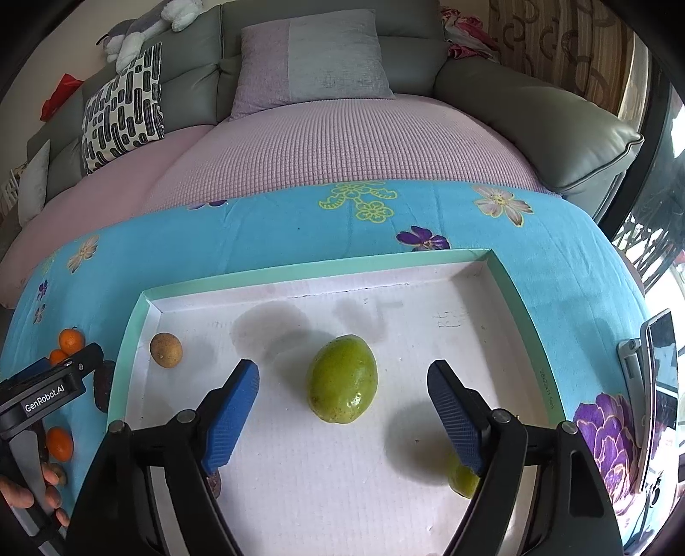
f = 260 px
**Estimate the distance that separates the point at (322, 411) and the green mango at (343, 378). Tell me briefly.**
Approximately 2.1 centimeters.

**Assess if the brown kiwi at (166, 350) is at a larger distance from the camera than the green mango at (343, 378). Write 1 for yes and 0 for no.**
1

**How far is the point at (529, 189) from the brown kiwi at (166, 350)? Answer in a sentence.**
It's about 50.4 centimeters.

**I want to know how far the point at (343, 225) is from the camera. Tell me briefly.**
Around 23.9 centimeters.

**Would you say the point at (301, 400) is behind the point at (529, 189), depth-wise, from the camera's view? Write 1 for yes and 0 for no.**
0

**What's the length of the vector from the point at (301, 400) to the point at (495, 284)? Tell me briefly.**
Somewhere around 16.3 centimeters.

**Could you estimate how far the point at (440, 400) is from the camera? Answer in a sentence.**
It's roughly 9.1 centimeters from the lens.

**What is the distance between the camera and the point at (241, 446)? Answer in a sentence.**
Its depth is about 13.4 centimeters.

